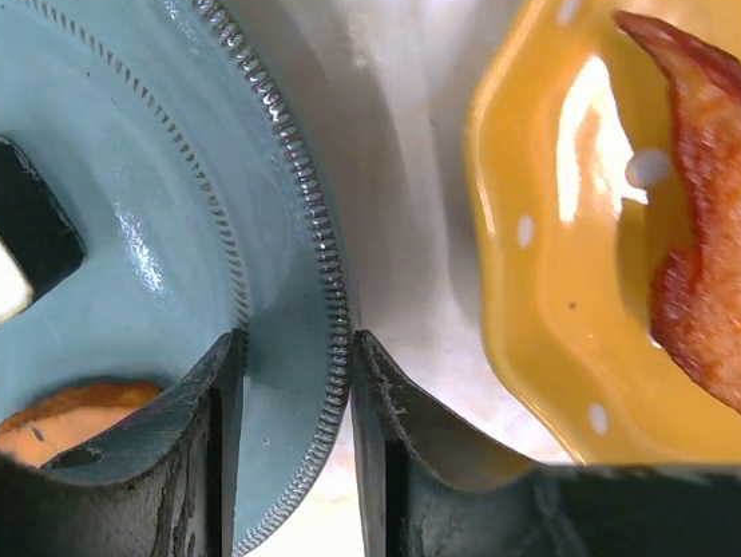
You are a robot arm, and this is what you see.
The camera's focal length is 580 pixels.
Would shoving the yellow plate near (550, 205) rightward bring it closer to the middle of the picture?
No.
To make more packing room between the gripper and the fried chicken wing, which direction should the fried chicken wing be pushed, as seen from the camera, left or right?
Right.
